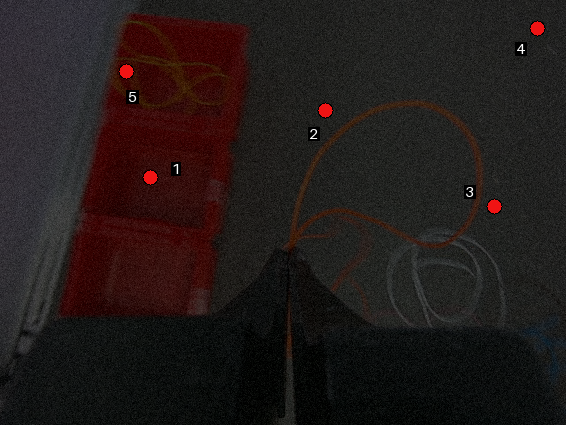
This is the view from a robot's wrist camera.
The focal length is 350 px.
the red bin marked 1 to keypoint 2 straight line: 24.3 cm
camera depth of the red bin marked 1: 44.8 cm
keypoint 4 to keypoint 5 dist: 52.7 cm
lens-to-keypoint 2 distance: 44.8 cm
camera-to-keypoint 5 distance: 42.0 cm
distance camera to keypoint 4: 44.4 cm
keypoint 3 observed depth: 42.1 cm
